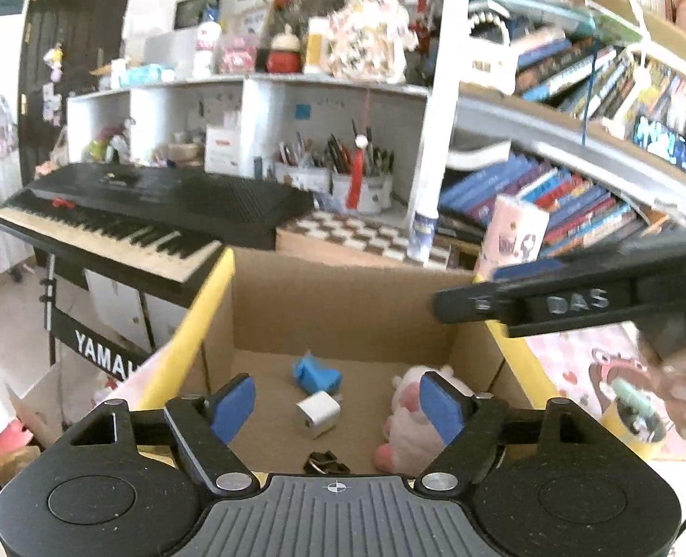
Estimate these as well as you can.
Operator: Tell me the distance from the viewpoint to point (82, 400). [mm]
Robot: 896
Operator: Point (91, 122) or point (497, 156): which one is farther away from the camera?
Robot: point (91, 122)
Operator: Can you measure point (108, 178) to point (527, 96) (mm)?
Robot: 937
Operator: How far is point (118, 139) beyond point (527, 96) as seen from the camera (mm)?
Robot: 354
